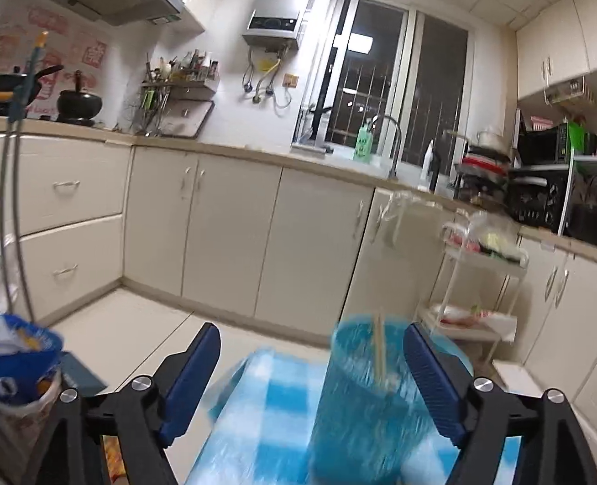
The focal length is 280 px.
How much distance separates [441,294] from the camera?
1069 mm

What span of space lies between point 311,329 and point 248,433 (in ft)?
3.210

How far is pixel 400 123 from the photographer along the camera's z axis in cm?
161.2

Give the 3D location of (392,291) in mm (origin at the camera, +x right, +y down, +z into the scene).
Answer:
(390, 201, 1108)

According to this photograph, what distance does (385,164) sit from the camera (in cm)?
162.4

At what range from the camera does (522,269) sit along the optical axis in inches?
32.08

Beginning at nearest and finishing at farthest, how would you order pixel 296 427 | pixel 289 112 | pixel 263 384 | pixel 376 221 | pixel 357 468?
pixel 357 468 < pixel 296 427 < pixel 263 384 < pixel 376 221 < pixel 289 112

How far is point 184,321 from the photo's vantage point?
3.889 ft

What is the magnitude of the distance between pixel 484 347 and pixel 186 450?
3.959 feet

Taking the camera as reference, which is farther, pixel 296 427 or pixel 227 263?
pixel 227 263

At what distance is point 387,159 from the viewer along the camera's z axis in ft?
5.319

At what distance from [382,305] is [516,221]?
975 millimetres

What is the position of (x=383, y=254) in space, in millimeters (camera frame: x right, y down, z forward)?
(338, 46, 1087)

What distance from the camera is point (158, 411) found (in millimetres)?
67

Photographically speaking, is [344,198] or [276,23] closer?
[344,198]

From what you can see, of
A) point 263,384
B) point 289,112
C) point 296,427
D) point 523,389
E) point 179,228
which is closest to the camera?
point 296,427

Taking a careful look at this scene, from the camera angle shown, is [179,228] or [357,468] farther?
[179,228]

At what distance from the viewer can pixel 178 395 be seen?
0.076 m

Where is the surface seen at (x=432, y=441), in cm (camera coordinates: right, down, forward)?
(17.8, 26.8, 27.6)

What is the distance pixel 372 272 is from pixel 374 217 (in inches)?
8.79

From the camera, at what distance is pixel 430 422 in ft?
0.552

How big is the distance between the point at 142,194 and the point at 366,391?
1.322 metres

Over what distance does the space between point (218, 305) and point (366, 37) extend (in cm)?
193.8
